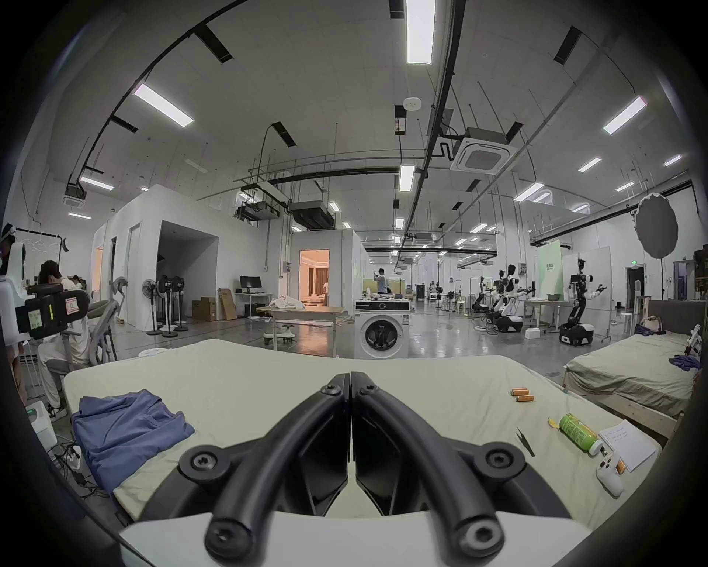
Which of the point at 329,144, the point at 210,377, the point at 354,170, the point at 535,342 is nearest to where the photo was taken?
the point at 210,377

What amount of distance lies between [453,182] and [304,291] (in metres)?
7.279

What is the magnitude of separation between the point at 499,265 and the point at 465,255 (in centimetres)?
199.3

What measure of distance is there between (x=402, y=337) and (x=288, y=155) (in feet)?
21.760

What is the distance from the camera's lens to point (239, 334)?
150.48 inches

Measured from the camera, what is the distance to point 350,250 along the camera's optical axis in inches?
287.81

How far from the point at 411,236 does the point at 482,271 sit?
342.9 cm

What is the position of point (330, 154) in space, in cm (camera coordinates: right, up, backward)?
(-72.1, 397.9, -565.5)

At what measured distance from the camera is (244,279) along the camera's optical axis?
5.790 meters

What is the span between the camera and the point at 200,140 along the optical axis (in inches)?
165.73

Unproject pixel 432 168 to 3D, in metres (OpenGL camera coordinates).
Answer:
(2.745, 4.051, -6.314)

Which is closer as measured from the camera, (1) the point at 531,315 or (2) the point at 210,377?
(2) the point at 210,377

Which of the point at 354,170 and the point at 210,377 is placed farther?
the point at 354,170

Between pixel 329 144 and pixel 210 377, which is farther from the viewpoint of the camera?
pixel 329 144

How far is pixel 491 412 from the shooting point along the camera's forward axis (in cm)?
49.9

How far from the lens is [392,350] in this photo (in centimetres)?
217.7

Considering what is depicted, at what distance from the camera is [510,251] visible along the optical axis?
5672mm

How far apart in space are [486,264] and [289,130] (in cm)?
884.0

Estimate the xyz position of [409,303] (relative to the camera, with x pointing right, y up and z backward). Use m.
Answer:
(0.585, -0.205, -2.170)

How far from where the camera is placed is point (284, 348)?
3.108m

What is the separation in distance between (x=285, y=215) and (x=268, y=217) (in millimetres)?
659

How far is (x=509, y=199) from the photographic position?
5.691m

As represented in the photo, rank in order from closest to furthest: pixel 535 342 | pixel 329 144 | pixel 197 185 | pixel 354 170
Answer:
1. pixel 535 342
2. pixel 354 170
3. pixel 329 144
4. pixel 197 185
